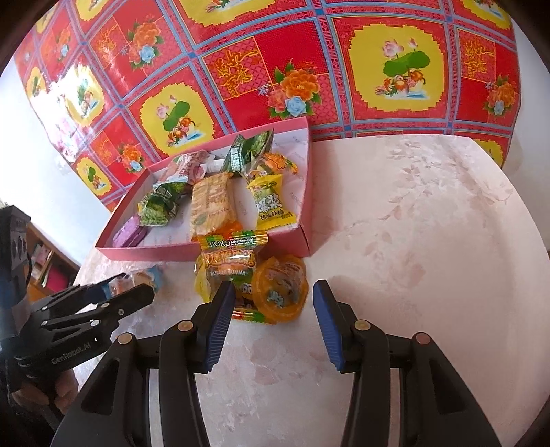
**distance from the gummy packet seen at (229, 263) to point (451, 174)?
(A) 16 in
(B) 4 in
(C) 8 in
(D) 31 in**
(C)

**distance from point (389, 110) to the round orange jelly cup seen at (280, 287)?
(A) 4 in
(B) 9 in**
(B)

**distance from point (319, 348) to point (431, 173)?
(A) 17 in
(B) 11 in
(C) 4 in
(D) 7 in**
(D)

